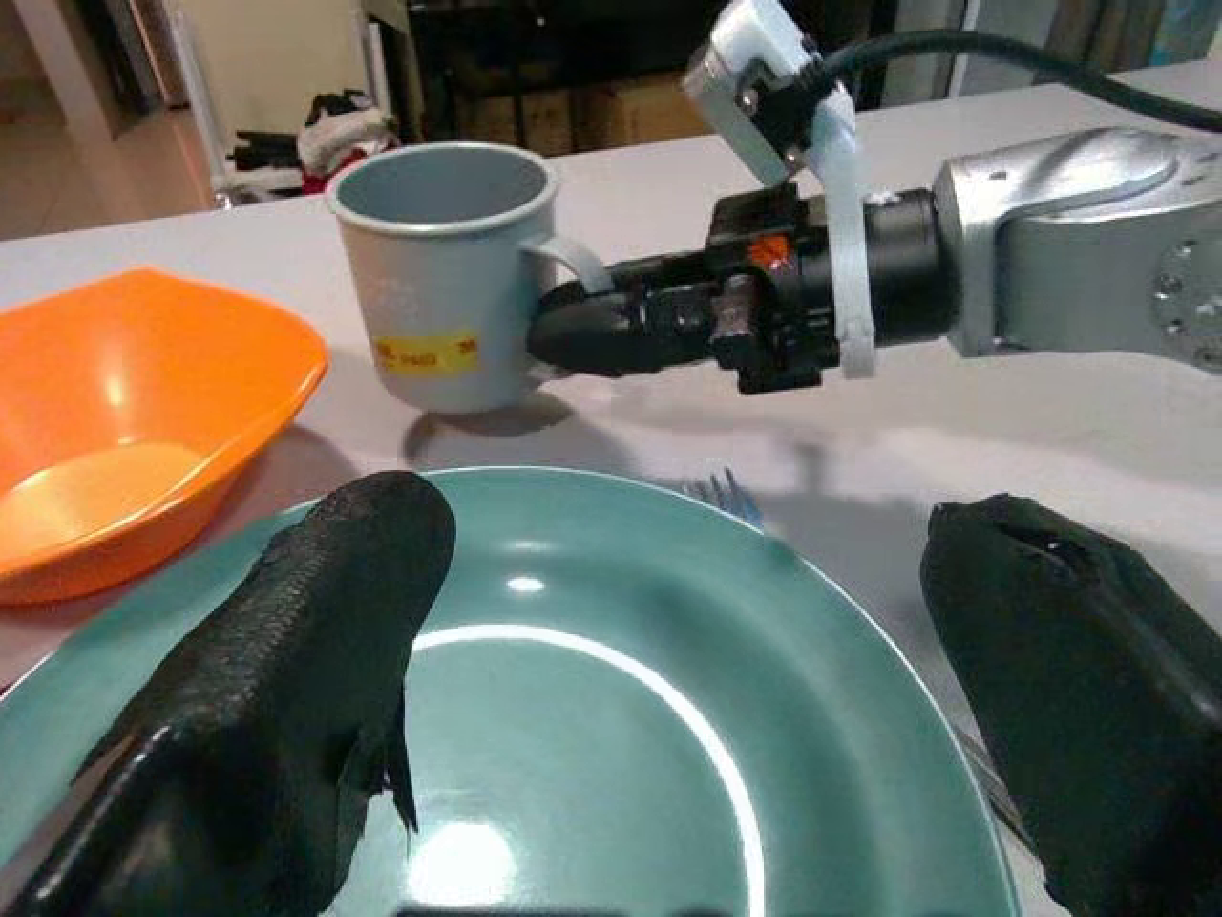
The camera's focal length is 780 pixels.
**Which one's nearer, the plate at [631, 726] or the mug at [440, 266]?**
The plate, it seems.

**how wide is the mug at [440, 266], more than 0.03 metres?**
Yes

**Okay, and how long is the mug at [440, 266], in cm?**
Roughly 10.6 centimetres at its longest.

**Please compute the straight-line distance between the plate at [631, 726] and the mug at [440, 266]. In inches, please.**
I'd say 6.3 inches.

